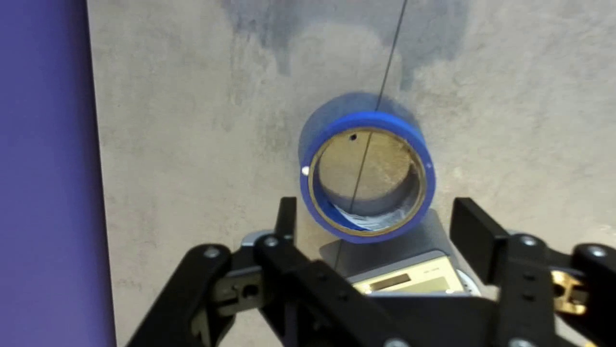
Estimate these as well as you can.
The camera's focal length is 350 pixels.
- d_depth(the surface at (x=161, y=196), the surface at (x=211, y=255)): 8.4 inches
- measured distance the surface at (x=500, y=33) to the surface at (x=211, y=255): 8.8 inches
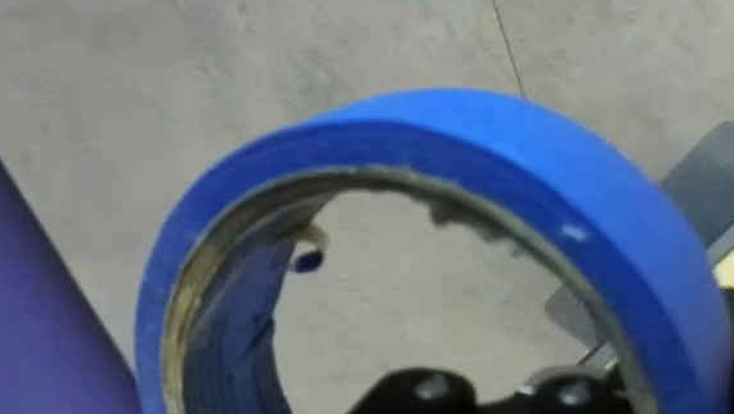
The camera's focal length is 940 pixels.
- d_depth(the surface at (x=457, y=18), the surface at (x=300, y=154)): 6.6 inches
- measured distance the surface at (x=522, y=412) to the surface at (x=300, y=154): 1.8 inches
